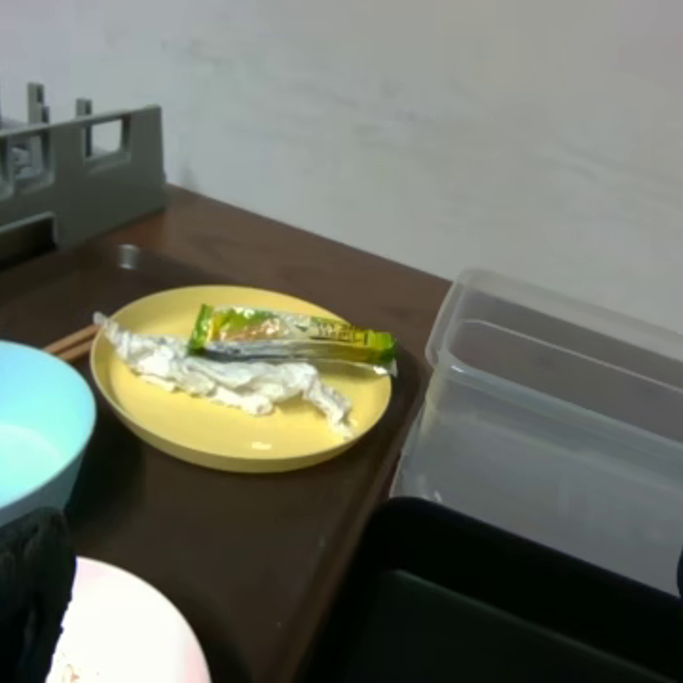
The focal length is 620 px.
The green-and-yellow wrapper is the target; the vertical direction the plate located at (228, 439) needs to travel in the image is up.
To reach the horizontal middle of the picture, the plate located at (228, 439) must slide right.
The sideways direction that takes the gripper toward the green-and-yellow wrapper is left.
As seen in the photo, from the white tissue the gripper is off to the right.
